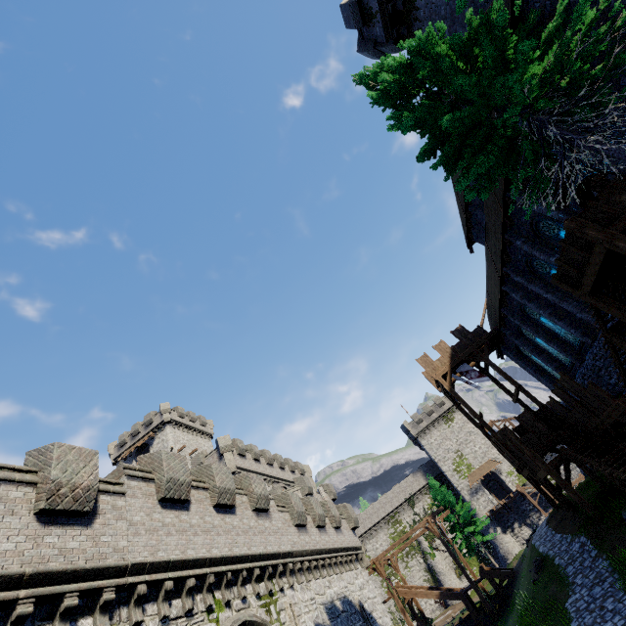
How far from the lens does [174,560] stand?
1020 cm

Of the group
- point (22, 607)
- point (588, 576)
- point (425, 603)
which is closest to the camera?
point (22, 607)

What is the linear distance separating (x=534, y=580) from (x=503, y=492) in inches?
1776

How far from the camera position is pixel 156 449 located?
44688 mm

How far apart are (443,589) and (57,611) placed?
111 feet

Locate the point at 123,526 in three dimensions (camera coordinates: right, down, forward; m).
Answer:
(-5.81, 6.56, 9.61)

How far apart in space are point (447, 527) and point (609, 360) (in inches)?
1788

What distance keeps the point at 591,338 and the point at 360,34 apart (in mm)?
24206

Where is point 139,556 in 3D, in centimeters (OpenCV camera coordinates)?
(-520, 729, 938)

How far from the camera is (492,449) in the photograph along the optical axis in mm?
50219

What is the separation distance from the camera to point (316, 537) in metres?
19.7

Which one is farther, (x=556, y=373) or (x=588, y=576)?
(x=556, y=373)

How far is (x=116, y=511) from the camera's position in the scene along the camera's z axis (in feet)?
32.0

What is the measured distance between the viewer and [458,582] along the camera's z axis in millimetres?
45562

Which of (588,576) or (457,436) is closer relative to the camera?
(588,576)

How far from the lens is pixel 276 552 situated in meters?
15.1

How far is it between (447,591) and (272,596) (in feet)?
78.2

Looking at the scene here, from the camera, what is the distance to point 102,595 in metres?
8.12

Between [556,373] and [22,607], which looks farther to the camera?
[556,373]

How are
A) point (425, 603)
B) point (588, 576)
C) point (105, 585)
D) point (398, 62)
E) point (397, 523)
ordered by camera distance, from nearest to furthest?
1. point (105, 585)
2. point (398, 62)
3. point (588, 576)
4. point (425, 603)
5. point (397, 523)

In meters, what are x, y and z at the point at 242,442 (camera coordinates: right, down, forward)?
(-8.09, 14.78, 35.69)

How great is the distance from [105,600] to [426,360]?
81.8ft

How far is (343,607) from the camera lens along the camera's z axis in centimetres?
1792
